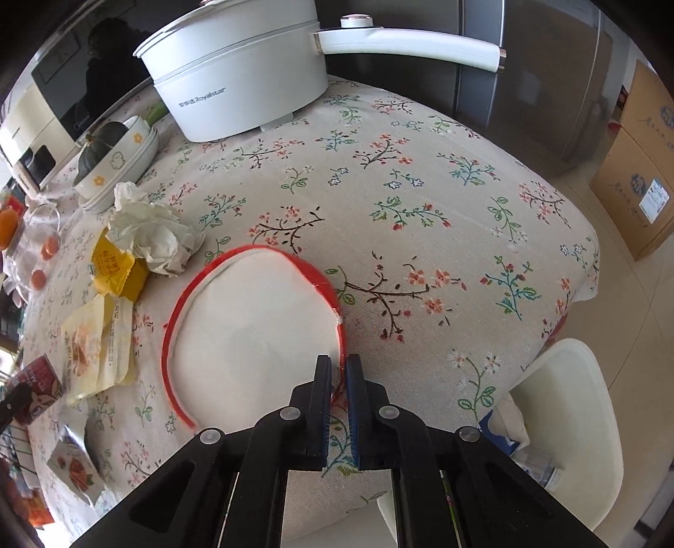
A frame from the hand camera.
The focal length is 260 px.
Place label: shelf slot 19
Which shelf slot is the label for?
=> The label is for shelf slot 19.
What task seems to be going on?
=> It looks like a table is being cleared of used wrappers and other litter, though that isn't certain.
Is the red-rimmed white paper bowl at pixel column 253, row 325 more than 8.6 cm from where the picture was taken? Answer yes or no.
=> Yes
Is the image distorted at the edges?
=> Yes, it has a wide-angle, fisheye-like curve with dark corners.
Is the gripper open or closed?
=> The gripper looks closed or nearly closed, with its two fingers close together.
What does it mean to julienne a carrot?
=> Cut it into thin matchsticks
